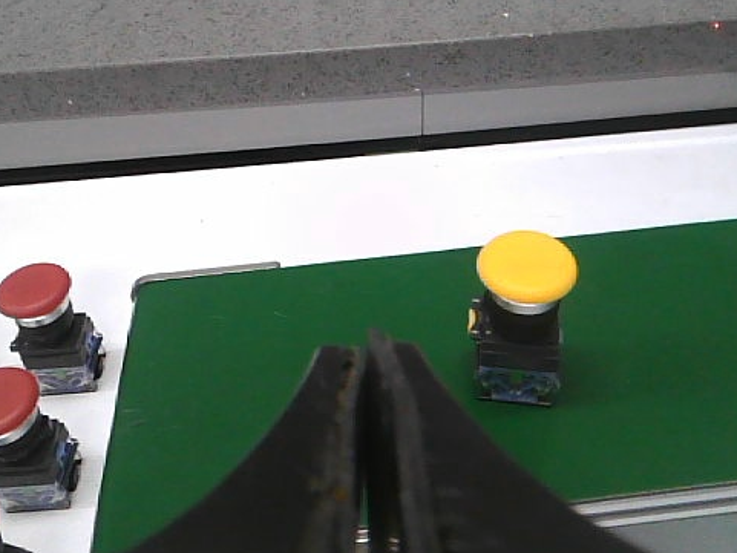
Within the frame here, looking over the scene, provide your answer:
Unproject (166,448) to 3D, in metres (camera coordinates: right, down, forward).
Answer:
(-0.087, 0.074, 0.332)

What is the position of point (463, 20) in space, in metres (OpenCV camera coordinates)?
(0.069, -0.186, 0.536)

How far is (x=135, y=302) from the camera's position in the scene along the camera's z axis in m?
0.393

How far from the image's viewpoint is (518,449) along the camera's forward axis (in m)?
0.322

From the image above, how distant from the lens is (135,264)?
0.509 metres

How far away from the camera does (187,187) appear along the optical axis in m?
0.565

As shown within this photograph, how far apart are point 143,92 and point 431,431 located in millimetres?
493

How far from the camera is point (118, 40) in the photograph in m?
0.532

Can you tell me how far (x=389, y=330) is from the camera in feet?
1.221

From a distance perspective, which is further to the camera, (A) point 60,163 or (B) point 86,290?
(A) point 60,163

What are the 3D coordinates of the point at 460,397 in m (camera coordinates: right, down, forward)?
(0.041, 0.054, 0.343)

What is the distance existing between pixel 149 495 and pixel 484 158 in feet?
1.194

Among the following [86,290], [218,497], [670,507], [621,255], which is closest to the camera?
[218,497]

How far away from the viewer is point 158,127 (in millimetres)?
557

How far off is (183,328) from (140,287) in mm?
42

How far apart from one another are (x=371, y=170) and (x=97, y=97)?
206 millimetres

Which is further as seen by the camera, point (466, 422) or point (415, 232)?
point (415, 232)

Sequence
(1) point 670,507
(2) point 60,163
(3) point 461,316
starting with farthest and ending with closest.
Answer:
(2) point 60,163, (3) point 461,316, (1) point 670,507

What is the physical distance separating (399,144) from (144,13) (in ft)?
0.722

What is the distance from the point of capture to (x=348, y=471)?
0.084 metres

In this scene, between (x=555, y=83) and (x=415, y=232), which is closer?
(x=415, y=232)

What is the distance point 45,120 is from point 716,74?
1.646ft

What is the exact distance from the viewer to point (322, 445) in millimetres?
87
